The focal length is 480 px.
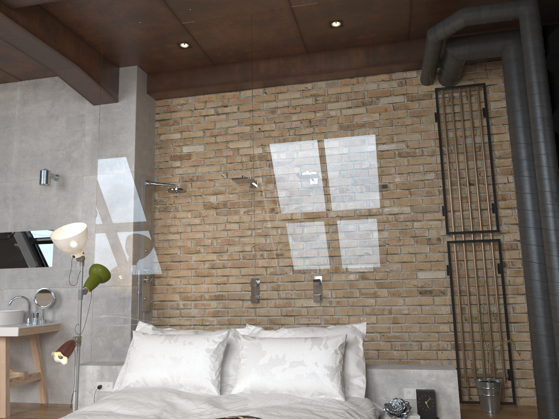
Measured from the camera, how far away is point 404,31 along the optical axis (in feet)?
12.4

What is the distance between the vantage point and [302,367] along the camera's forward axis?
298 cm

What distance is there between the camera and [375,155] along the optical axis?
3.69 metres

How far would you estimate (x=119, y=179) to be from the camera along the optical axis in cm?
416

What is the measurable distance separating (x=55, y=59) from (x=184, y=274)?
221 centimetres

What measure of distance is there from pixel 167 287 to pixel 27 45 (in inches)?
90.3

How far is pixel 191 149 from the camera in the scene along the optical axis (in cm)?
405

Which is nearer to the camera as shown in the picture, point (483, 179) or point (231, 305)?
point (231, 305)

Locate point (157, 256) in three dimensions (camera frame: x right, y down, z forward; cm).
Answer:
(-100, 39, 397)

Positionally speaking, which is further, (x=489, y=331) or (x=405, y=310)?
(x=489, y=331)

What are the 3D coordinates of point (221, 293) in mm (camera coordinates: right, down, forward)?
(-452, 658, 3802)

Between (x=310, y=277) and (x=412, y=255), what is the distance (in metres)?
0.77

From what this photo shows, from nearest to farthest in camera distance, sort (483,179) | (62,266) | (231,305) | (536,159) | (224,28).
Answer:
(536,159)
(231,305)
(224,28)
(483,179)
(62,266)

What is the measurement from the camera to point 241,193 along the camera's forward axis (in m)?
3.89

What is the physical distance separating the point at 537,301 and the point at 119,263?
3308mm

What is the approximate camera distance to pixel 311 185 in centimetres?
377

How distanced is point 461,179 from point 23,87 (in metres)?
4.68

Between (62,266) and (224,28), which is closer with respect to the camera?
(224,28)

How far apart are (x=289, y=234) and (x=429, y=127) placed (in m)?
1.33

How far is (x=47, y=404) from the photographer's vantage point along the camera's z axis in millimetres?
4631

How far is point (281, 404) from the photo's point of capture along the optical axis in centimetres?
279

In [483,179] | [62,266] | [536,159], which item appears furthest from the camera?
[62,266]

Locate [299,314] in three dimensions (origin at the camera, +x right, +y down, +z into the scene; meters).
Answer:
(0.15, 0.79, 3.64)
